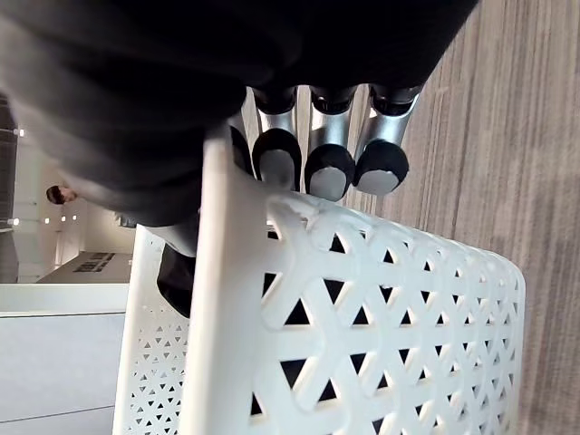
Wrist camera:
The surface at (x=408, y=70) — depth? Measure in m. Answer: 0.065 meters from the camera.
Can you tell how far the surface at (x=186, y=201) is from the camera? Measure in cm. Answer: Roughly 7.4 centimeters from the viewpoint.
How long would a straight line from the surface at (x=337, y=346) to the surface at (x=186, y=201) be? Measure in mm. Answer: I get 58 millimeters.
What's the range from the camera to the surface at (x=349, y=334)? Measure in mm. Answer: The surface at (x=349, y=334) sits about 80 millimeters away.
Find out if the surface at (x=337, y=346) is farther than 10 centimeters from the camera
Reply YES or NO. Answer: NO
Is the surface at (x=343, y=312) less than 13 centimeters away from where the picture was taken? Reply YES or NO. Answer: YES
